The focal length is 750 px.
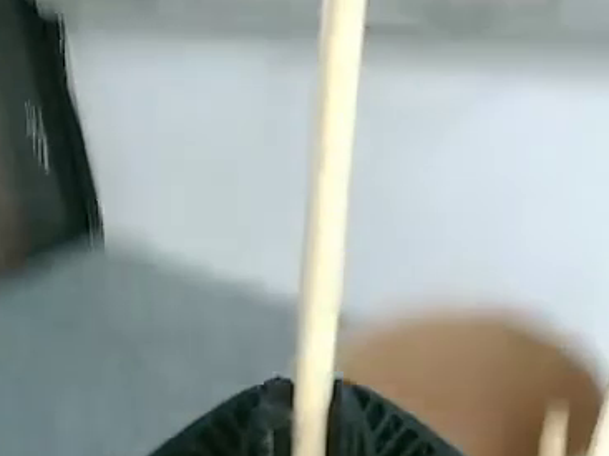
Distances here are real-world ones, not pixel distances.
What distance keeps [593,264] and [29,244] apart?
485mm

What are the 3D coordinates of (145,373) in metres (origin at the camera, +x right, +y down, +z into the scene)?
(-0.108, 0.100, 0.518)

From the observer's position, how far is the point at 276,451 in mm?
111

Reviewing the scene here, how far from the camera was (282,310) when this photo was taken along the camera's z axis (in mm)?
586

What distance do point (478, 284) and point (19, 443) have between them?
29.8cm

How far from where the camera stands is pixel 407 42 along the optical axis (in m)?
0.46

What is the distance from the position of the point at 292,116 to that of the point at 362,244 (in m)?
0.10

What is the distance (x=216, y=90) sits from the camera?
0.57 metres

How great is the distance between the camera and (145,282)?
0.64m

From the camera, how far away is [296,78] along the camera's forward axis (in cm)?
52.2

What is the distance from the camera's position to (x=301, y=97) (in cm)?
52.5

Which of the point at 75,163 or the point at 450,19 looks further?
the point at 75,163

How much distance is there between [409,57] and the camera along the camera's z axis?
0.46 meters

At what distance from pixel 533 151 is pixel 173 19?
0.973ft

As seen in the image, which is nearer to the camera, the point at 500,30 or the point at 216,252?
the point at 500,30

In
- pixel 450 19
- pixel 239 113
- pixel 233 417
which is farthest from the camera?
pixel 239 113

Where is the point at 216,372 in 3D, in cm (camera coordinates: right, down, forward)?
(-6.0, 9.8, 51.2)

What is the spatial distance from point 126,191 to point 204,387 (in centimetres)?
25.6

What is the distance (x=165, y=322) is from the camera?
0.58 metres

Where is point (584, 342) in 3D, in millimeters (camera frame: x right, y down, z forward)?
(172, 70, 446)

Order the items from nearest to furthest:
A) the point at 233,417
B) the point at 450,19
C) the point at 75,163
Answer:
the point at 233,417 → the point at 450,19 → the point at 75,163

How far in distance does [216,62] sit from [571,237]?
0.29 m

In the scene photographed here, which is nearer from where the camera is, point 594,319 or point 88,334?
point 594,319
